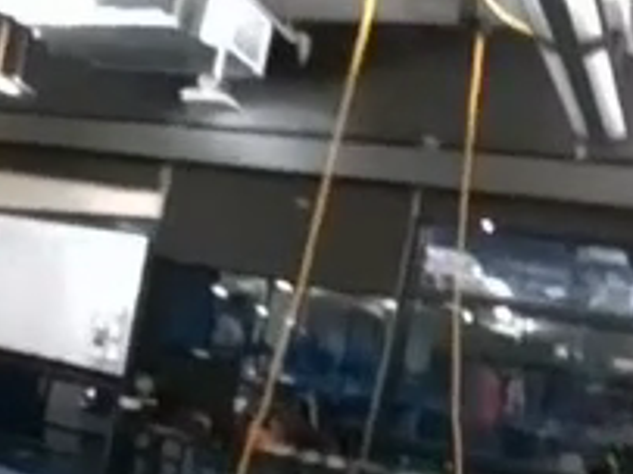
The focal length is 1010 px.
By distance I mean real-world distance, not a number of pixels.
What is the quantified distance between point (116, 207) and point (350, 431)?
1.690 metres

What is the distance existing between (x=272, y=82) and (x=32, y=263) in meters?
1.609

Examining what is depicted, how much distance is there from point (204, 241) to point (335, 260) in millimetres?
668

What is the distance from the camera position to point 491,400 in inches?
187.45

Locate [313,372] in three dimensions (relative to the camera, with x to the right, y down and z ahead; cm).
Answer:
(-2.8, 65.1, 493.0)

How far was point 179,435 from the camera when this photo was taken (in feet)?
14.406

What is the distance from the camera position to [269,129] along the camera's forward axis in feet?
17.080

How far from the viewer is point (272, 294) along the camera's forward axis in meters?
5.041

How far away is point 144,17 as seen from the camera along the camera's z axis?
4.493 meters

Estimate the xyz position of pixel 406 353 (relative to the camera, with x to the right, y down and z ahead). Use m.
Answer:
(0.394, 0.548, 4.862)

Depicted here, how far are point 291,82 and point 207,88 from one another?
1.426 ft

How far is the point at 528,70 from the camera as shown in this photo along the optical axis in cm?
499.1

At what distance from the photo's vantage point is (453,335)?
15.869ft

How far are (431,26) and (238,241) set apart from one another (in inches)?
52.66

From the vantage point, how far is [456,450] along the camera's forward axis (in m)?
4.715

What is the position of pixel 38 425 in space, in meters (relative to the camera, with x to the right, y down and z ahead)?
(-1.501, 1.019, 5.299)

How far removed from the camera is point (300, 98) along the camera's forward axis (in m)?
5.198
